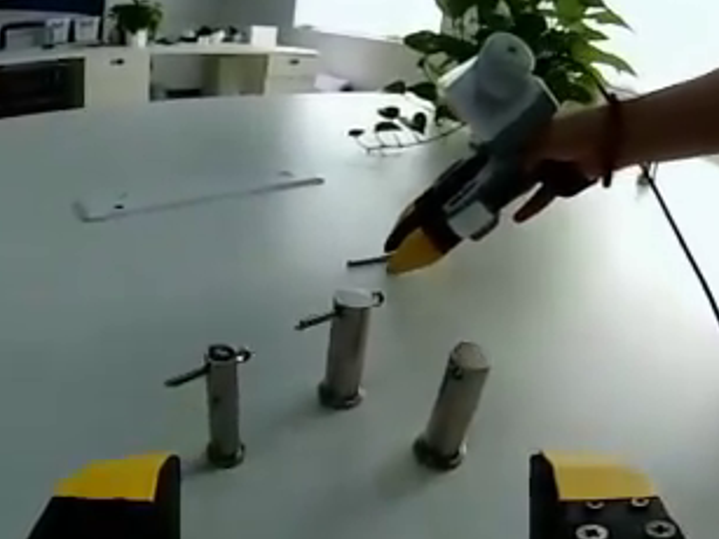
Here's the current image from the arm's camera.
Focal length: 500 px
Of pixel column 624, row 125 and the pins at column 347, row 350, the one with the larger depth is pixel column 624, row 125.
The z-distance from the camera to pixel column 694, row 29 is 69.3 in.
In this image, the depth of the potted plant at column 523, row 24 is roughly 30.0 in.
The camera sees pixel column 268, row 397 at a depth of 10.4 in.
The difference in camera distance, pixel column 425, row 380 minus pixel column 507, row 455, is 2.0 in.
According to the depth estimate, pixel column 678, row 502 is 8.3 in from the camera.
